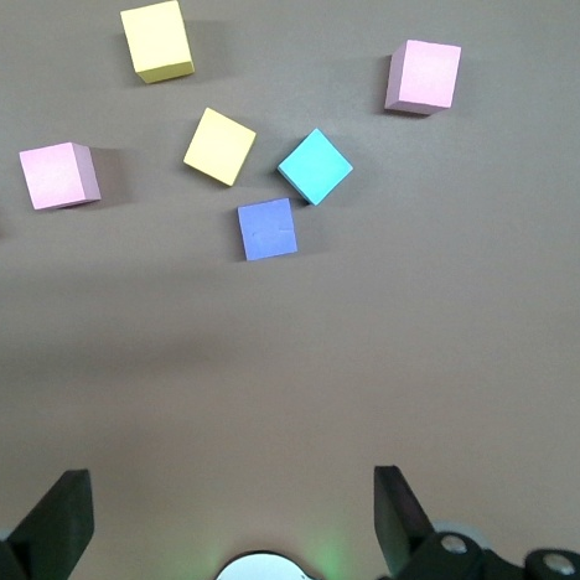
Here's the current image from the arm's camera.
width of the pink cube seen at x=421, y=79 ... 75 millimetres
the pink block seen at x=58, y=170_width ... 74 millimetres
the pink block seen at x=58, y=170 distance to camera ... 522 millimetres
